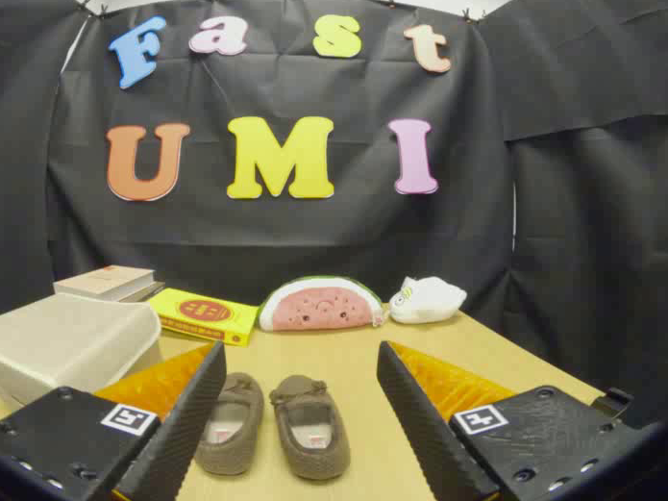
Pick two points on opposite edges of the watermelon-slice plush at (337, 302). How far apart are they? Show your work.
True size: about 27.6 cm
Opposite edges: (262, 306), (379, 301)
Size in pixels = sqrt((379 - 262)^2 + (306 - 301)^2) = 117 px
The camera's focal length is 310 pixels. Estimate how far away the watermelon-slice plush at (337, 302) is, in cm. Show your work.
Depth = focal length * true size / size in pixels = 310 * 27.6 / 117 = 73.1 cm
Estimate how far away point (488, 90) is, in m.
1.04
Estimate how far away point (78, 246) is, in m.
0.95
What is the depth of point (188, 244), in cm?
99.3
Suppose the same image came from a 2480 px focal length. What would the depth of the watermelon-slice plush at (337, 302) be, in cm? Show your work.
Depth = focal length * true size / size in pixels = 2480 * 27.6 / 117 = 585.0 cm
